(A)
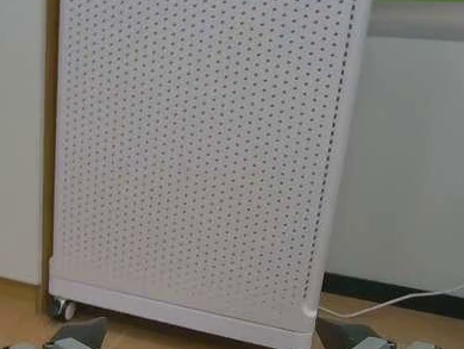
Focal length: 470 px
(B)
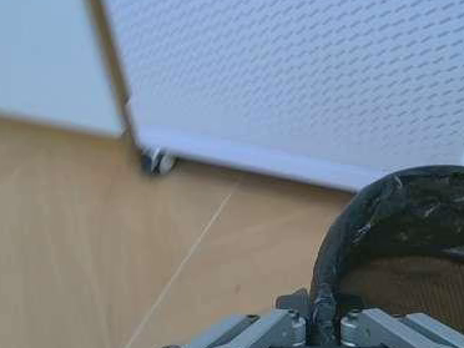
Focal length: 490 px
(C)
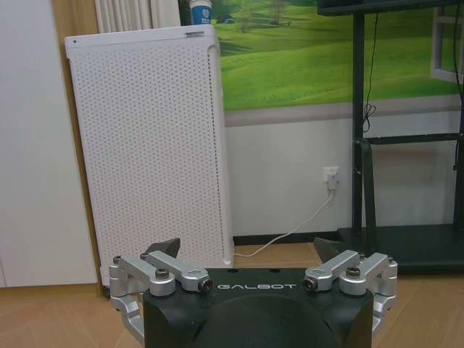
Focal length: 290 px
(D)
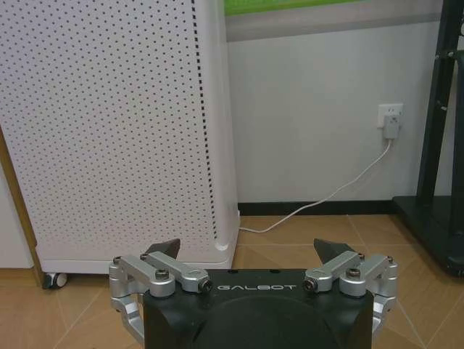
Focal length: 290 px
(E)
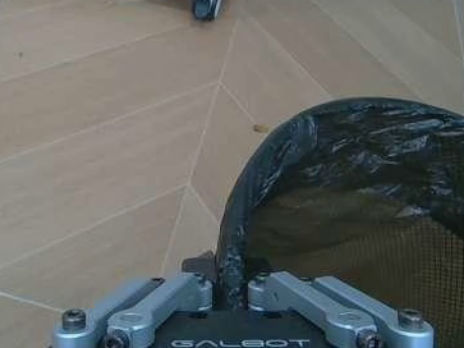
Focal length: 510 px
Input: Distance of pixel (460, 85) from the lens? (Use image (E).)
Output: ~858 mm
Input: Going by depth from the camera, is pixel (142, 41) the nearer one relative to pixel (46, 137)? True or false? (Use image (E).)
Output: False
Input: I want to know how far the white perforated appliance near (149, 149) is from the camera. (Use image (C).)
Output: ~1092 mm
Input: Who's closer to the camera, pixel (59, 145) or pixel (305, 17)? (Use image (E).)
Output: Pixel (59, 145)
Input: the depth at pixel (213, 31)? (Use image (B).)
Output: ~663 mm
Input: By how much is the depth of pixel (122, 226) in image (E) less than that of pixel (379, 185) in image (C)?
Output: 970 mm
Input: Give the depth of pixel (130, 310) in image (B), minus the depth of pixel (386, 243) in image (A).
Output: -611 mm
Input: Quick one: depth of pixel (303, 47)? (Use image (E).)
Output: ~851 mm
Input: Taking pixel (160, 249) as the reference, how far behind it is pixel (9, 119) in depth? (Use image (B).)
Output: ~327 mm
